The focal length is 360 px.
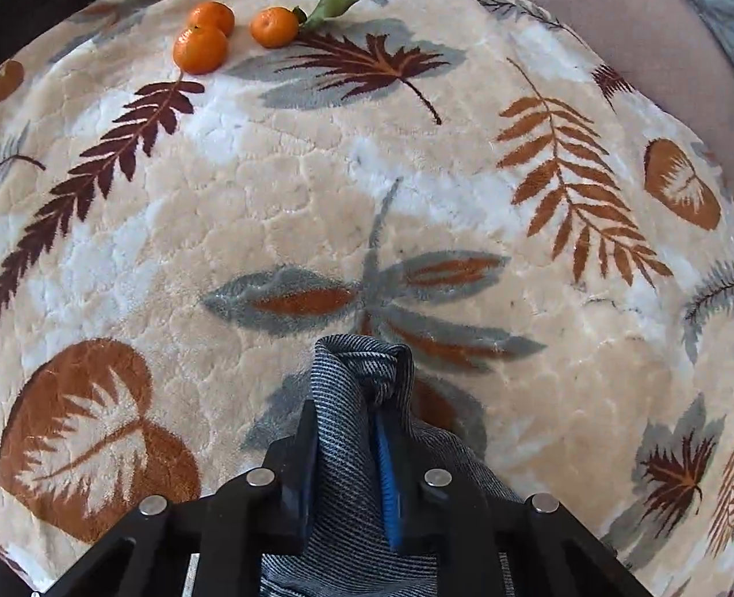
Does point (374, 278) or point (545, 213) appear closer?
point (374, 278)

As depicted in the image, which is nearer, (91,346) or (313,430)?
(313,430)

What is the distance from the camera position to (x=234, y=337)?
154 mm

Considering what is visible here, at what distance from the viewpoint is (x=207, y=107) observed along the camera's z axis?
0.18m

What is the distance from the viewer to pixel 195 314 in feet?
0.51

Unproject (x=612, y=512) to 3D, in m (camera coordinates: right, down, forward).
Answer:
(0.157, 0.129, 0.150)

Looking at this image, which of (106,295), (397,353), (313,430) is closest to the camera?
(313,430)

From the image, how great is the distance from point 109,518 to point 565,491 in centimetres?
24.7

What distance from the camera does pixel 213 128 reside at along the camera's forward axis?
0.586 feet

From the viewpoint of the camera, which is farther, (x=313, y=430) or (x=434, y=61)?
(x=434, y=61)

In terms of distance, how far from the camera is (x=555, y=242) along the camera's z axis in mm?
185

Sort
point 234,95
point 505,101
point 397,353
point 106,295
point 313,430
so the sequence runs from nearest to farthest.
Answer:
1. point 313,430
2. point 397,353
3. point 106,295
4. point 234,95
5. point 505,101

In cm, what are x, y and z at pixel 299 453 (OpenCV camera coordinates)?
(-1.6, 3.7, 7.8)

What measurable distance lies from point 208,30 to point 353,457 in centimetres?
26.5

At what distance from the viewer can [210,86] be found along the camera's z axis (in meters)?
0.19

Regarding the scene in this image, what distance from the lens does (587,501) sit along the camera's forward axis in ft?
0.49

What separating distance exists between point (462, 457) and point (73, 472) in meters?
0.20

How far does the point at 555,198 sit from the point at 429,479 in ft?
0.63

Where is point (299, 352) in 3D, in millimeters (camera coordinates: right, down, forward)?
(-30, 24, 157)

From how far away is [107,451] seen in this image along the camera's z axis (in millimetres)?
129

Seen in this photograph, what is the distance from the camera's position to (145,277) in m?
0.15

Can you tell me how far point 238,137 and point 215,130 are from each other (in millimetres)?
17

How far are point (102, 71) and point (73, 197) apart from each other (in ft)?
0.38
